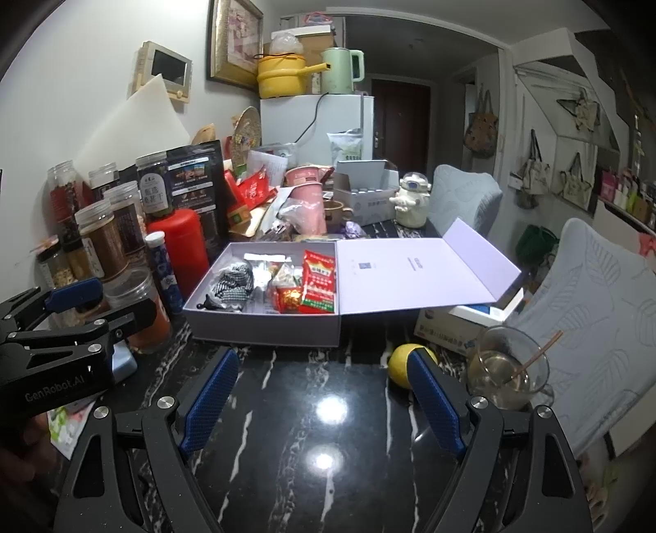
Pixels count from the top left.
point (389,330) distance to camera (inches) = 14.6
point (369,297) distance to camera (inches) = 13.0
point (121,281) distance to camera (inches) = 10.7
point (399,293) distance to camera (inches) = 13.0
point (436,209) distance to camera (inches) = 32.7
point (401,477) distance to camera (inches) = 7.3
